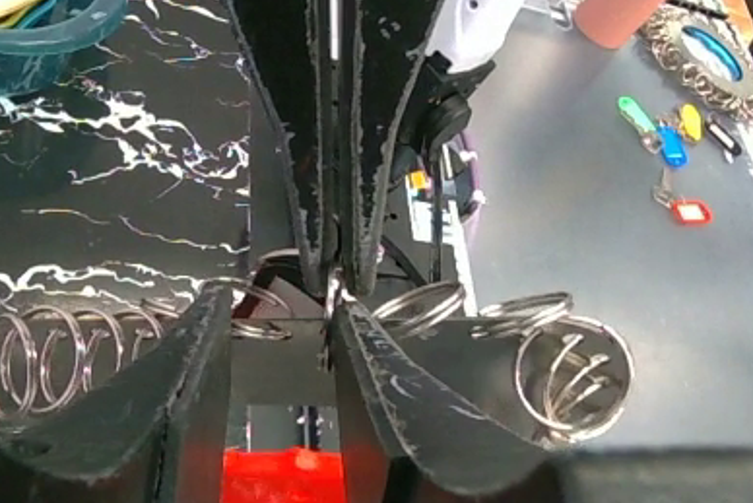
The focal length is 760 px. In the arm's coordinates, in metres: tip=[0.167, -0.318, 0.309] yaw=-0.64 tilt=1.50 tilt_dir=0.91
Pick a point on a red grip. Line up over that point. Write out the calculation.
Red grip: at (299, 482)
Spot straight below the gripper: (272, 337)
Gap right in the image ≈ 0.026 m
Gap up in the image ≈ -0.011 m
Image right, in the arm's axes = (cos(yaw), sin(yaw)) = (cos(-0.64), sin(-0.64)) = (0.802, -0.597)
Image up, in the arm's axes = (-sin(yaw), cos(yaw)) = (0.597, 0.802)
Move = gap right × image right + gap up × image up = 0.026 × (0.802, -0.597) + (-0.011) × (0.597, 0.802) = (0.014, -0.024) m
Target = tip + move = (0.167, -0.318) + (0.014, -0.024) = (0.181, -0.342) m
Distance to move = √(0.014² + (-0.024)²) = 0.028 m
Lined up before moving (within 0.02 m)? 0.028 ≥ 0.02, so no
